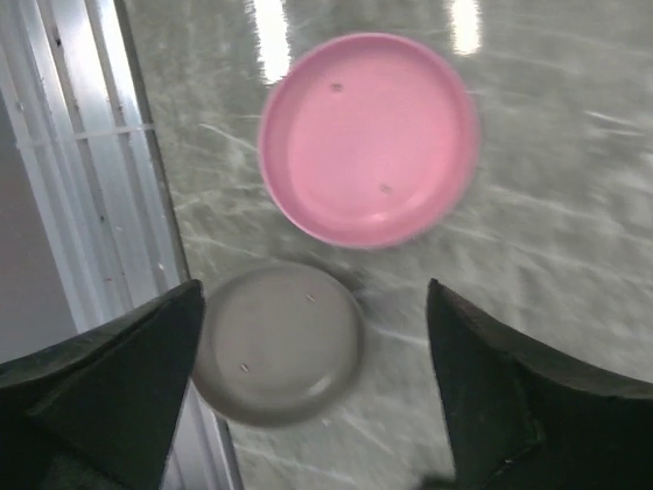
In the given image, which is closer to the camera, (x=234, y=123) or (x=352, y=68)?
(x=352, y=68)

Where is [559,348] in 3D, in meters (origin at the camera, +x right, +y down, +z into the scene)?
(0.147, 0.065, 0.288)

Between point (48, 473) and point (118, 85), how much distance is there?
0.840 ft

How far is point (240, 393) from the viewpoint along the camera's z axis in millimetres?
304

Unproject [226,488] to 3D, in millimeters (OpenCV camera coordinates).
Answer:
(-78, 190, 360)

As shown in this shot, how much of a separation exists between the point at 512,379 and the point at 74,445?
0.244ft

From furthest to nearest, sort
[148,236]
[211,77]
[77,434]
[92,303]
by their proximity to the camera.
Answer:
1. [92,303]
2. [148,236]
3. [211,77]
4. [77,434]

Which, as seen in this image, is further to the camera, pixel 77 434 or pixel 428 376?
pixel 428 376

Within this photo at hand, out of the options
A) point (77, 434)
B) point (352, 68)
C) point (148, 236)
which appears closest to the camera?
point (77, 434)

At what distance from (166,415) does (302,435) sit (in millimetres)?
239

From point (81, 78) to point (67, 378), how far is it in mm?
258

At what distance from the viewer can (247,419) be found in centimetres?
29.5

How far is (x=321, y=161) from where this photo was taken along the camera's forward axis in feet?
0.858

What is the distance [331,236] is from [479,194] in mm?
90

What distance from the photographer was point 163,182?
292 millimetres

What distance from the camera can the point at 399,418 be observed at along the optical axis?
12.57 inches

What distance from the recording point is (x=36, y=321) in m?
0.335

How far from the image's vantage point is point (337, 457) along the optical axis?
0.337 m

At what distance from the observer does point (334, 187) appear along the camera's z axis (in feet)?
0.875

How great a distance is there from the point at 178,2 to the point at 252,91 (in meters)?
0.064

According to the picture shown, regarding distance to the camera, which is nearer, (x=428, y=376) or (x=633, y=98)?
(x=633, y=98)

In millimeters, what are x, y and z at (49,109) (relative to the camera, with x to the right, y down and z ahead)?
(-174, -85, 284)

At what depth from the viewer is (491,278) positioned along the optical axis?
28.0 centimetres
